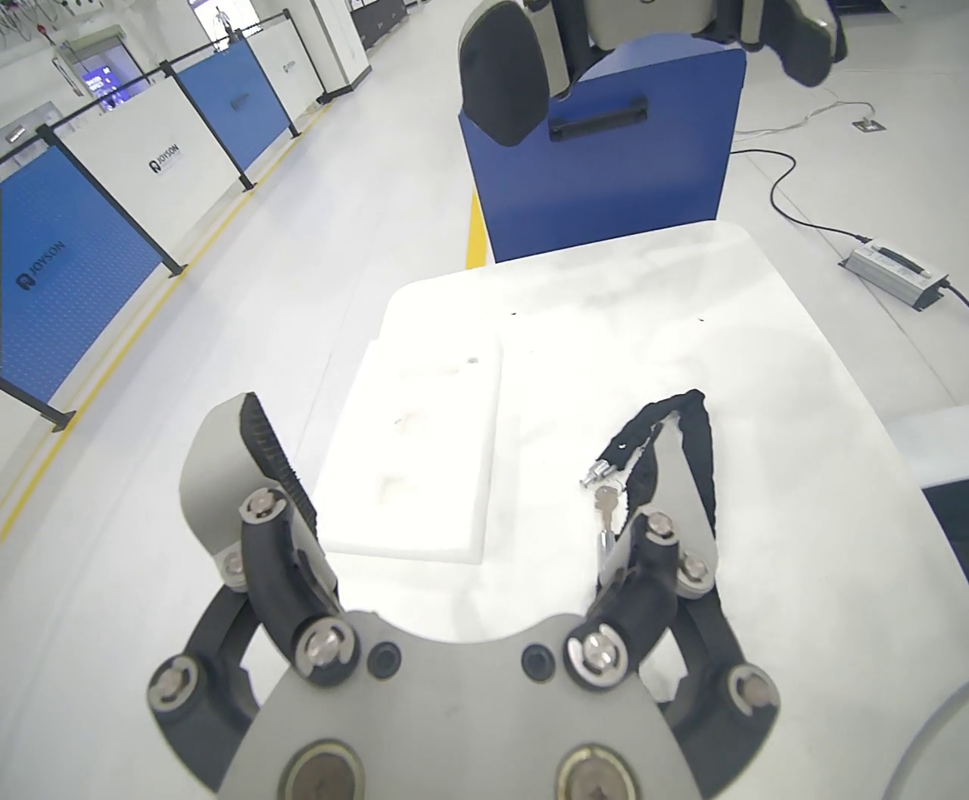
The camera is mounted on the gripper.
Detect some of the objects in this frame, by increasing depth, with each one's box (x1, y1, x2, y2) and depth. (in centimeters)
1. white foam board: [313, 334, 501, 564], 41.4 cm
2. blue barrier panel: [460, 33, 746, 261], 53.1 cm
3. white barrier panel: [67, 79, 238, 252], 263.9 cm
4. blue barrier panel: [179, 42, 288, 169], 340.1 cm
5. white barrier panel: [248, 20, 324, 120], 409.8 cm

